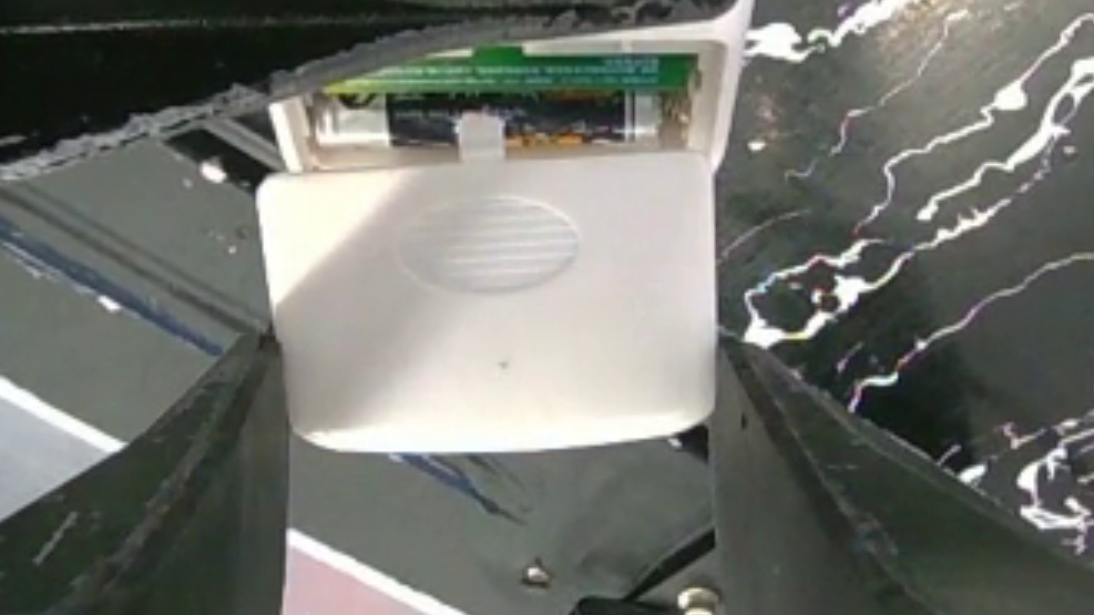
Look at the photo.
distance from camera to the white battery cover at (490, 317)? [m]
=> 0.145 metres.
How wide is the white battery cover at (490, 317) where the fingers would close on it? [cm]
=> 3.4 centimetres.
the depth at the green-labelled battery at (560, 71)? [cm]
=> 14.2 centimetres.
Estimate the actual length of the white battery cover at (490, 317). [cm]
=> 4.9 centimetres.
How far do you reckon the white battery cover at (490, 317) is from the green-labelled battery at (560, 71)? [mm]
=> 28 millimetres.
